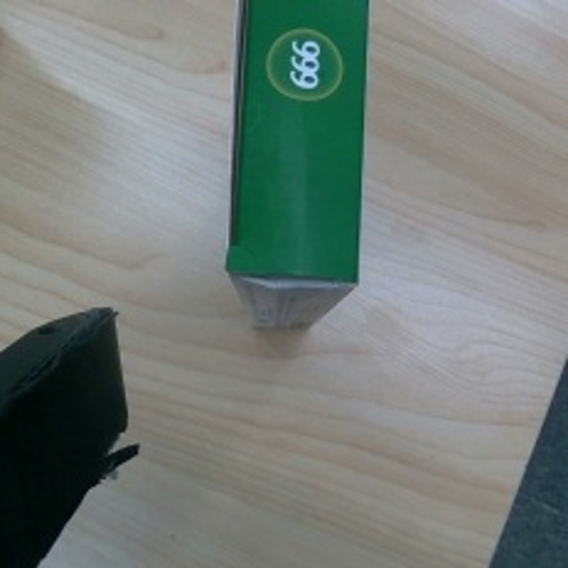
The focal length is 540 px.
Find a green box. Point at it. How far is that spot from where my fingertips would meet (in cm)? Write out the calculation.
Where the fingertips would meet: pixel (383, 325), depth ~ 11.2 cm
Green box: pixel (293, 256), depth ~ 10.6 cm
Forward = object depth - fingertip depth = 10.6 - 11.2 = -0.6 cm
Right of the fingertips ~ -1.8 cm
Down from the fingertips ~ -1.4 cm
Straight-line distance = sqrt(forward**2 + right**2 + down**2) = sqrt((-0.6)**2 + (-1.8)**2 + (-1.4)**2) = 2.4 cm
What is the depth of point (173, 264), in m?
0.24
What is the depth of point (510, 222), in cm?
27.0
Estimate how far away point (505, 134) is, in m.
0.28
